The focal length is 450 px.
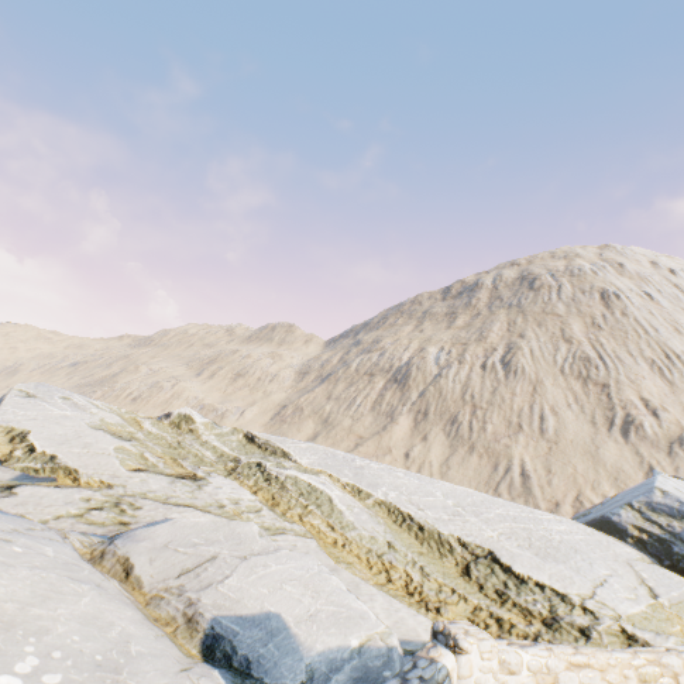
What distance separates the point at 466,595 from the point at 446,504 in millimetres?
2981

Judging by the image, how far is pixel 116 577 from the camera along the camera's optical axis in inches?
262

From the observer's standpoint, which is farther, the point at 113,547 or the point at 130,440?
the point at 130,440

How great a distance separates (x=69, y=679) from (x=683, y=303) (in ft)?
265

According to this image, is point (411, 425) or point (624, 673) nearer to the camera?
point (624, 673)

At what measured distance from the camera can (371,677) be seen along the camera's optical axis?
6.15 meters

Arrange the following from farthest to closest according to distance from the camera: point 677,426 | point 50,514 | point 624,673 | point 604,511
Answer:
point 677,426
point 604,511
point 50,514
point 624,673

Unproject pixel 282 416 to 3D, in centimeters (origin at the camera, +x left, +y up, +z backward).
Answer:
(865, -1044, -6393)

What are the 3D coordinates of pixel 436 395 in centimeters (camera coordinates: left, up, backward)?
(-1121, -642, -5719)

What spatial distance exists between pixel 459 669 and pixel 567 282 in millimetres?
77770

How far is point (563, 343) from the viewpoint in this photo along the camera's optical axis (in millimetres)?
60686

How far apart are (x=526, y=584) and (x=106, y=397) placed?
251 feet

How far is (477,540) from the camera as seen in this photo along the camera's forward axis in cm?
1257

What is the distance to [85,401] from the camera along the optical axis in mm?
14404

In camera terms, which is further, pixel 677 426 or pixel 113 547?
pixel 677 426

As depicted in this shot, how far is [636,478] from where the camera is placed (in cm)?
4025

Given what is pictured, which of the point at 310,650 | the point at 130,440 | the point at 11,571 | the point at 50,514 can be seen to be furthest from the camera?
the point at 130,440

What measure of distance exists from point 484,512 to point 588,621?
149 inches

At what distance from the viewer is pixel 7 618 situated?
176 inches

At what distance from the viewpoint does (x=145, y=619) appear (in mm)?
5786

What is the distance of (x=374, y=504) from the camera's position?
13110mm

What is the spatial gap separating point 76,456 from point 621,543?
16165 mm

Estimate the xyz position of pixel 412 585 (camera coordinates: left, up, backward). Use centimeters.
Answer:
(-158, -571, -1127)
